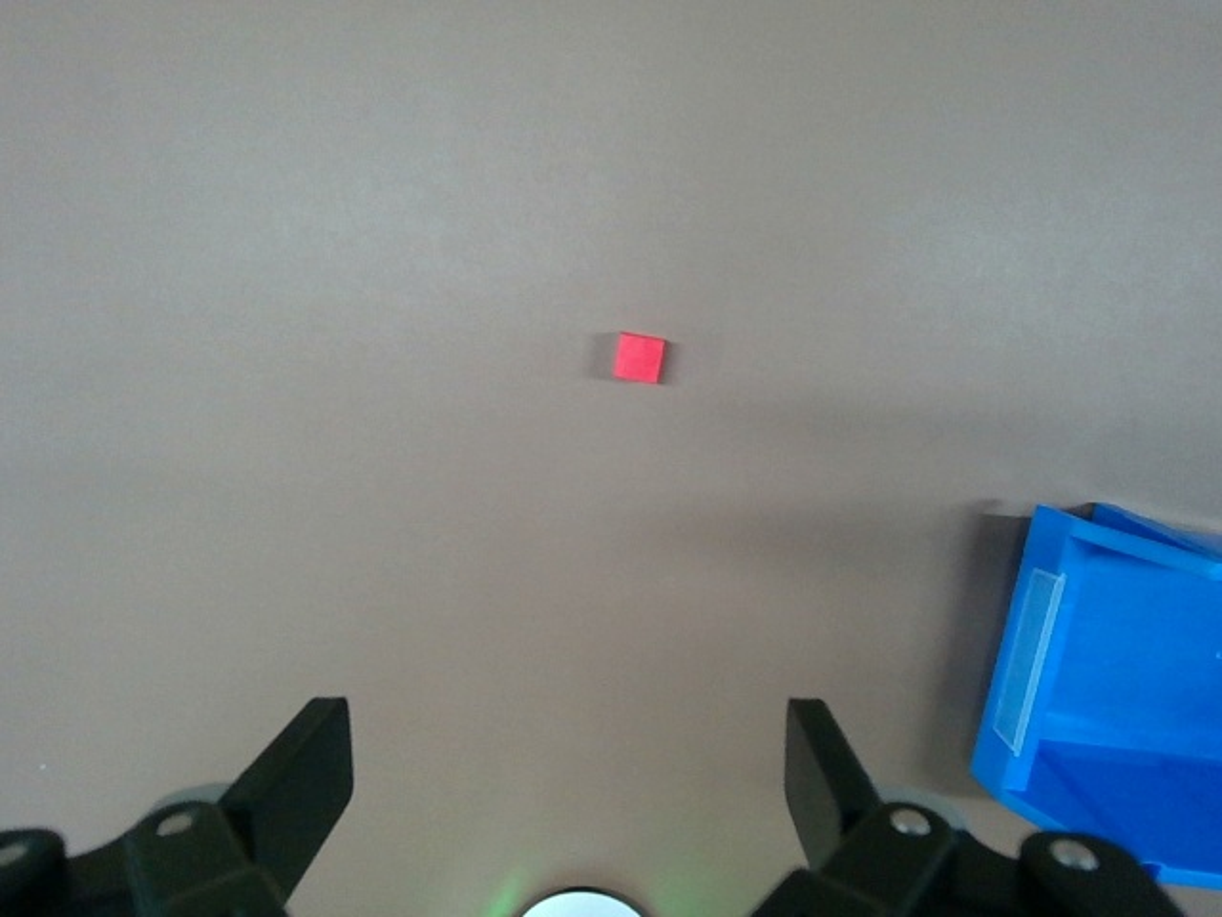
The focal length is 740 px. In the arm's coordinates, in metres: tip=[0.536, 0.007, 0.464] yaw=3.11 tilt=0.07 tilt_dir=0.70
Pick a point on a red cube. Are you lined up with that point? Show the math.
Red cube: pixel (640, 356)
Going straight down, the gripper lands at: (632, 467)
Offset right in the image ≈ 0.009 m
Offset up in the image ≈ 0.092 m
Image right, in the arm's axes = (cos(yaw), sin(yaw)) = (cos(3.11), sin(3.11)) = (-1.000, 0.032)
Image up, in the arm's axes = (-sin(yaw), cos(yaw)) = (-0.032, -1.000)
Move = offset right × image right + offset up × image up = 0.009 × (-1.000, 0.032) + 0.092 × (-0.032, -1.000) = (-0.012, -0.092) m
Target = tip + move = (0.536, 0.007) + (-0.012, -0.092) = (0.524, -0.085) m
Length of the move = √((-0.012)² + (-0.092)²) = 0.093 m
Lined up (within 0.02 m)? 0.093 ≥ 0.02, so no
